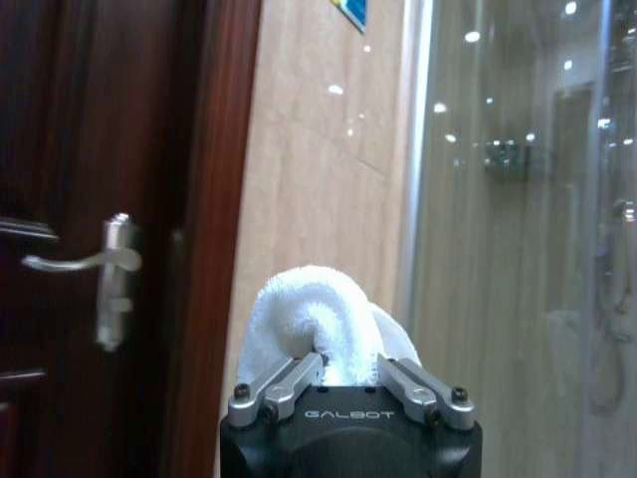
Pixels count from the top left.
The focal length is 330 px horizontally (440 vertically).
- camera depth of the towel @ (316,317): 17.1 centimeters
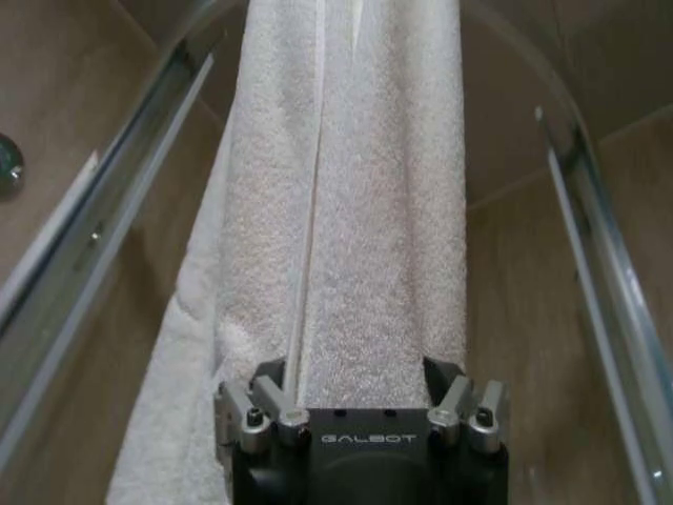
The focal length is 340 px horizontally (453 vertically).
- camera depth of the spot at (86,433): 65.5 centimeters
